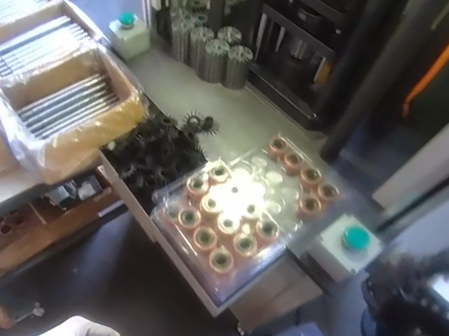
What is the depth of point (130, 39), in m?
0.778
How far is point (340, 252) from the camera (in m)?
0.497
